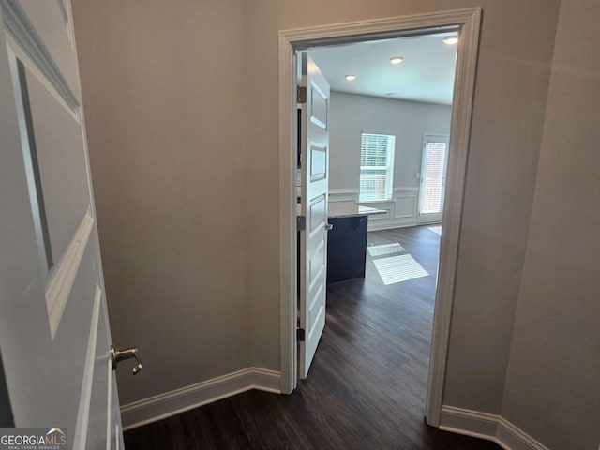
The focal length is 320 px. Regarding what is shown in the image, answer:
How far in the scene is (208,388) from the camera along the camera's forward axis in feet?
6.41

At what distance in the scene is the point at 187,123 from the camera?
5.42ft

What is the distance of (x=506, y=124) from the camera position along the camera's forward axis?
1.45m

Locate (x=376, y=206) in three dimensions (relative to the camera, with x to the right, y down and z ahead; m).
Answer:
(1.66, -0.40, 6.89)

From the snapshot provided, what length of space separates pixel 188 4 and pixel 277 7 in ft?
1.44

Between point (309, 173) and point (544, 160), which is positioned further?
point (309, 173)

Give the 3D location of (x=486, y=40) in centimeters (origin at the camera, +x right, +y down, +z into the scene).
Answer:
(82, -82, 140)

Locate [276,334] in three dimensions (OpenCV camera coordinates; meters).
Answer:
(-0.15, 0.69, 1.99)

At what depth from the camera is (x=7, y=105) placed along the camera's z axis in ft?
0.72

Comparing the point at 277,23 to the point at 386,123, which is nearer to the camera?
the point at 277,23

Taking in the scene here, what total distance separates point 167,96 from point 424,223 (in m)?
7.13

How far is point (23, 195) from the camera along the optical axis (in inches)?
9.3

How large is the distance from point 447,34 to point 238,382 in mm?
2271

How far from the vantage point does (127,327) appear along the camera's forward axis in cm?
167

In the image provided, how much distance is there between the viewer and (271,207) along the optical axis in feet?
6.04

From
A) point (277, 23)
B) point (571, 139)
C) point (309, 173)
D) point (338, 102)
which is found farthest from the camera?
point (338, 102)

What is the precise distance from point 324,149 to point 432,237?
15.4 ft

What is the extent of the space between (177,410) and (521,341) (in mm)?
1910

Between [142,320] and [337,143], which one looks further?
[337,143]

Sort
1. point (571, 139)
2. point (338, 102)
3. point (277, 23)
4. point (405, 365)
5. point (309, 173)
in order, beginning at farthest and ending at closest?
point (338, 102) → point (405, 365) → point (309, 173) → point (277, 23) → point (571, 139)

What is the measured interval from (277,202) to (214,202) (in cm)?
35

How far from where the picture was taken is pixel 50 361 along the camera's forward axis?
0.27 metres

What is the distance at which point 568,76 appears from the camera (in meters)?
1.31
